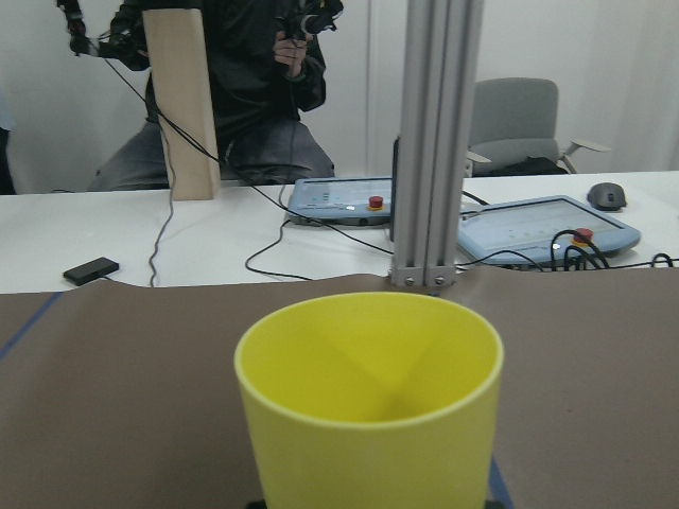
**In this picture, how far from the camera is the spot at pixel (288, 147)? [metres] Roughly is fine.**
1.23 m.

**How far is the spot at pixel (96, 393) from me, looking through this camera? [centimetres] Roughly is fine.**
39 cm, roughly.

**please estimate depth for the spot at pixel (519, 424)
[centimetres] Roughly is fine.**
About 35 cm.

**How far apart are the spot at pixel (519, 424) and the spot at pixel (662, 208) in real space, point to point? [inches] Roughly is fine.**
About 32 in.

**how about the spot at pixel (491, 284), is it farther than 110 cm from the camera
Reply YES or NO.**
NO.

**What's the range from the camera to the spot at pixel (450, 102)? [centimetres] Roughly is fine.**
Maybe 44 cm.

